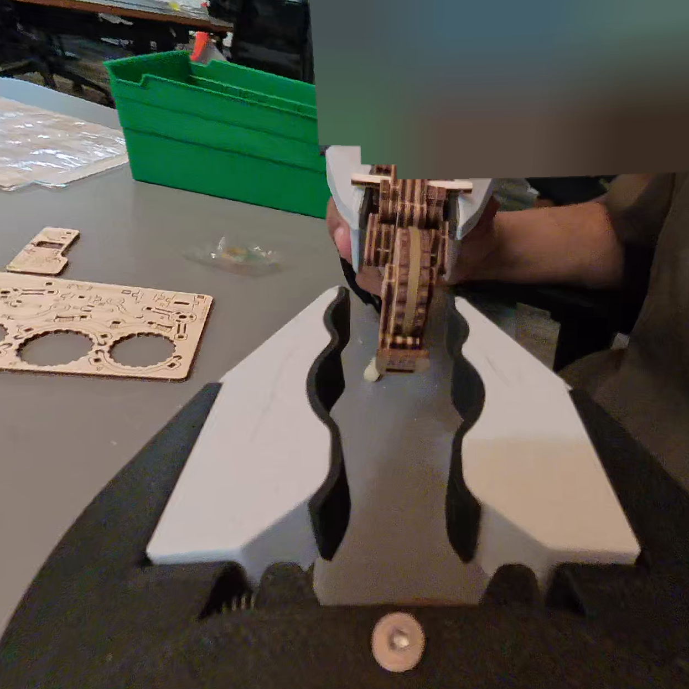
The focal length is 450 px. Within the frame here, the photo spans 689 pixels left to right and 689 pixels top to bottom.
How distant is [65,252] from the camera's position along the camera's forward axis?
1.167 feet

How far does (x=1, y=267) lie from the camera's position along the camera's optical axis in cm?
32.8

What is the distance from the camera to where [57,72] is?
3.26 metres

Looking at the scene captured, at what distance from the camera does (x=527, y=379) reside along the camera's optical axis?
9.1 cm

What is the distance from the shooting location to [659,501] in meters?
0.06

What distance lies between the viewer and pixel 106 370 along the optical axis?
0.26 meters

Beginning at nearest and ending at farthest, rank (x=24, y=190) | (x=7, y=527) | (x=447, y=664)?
(x=447, y=664) → (x=7, y=527) → (x=24, y=190)

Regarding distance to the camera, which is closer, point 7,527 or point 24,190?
point 7,527

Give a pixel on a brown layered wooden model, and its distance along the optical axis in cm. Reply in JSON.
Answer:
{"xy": [404, 267], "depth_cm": 13.2}

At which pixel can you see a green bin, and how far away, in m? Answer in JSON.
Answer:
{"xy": [219, 140], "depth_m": 0.451}

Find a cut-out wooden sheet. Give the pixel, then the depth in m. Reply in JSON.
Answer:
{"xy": [41, 336], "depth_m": 0.278}

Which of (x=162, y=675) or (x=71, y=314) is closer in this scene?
(x=162, y=675)

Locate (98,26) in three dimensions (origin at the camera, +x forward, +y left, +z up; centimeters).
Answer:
(227.3, 111.7, 149.9)

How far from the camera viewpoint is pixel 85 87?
348.6cm

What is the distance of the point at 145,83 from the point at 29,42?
12.310ft

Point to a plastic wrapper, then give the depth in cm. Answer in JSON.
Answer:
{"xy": [234, 258], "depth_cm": 38.0}

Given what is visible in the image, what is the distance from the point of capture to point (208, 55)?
2.92 meters

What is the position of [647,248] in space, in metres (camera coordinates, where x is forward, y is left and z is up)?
(0.333, -0.252, 0.079)

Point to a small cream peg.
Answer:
[372, 373]

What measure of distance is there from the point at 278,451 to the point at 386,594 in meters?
0.14

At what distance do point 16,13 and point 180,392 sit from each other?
2573 millimetres

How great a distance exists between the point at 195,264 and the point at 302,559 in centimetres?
33.2
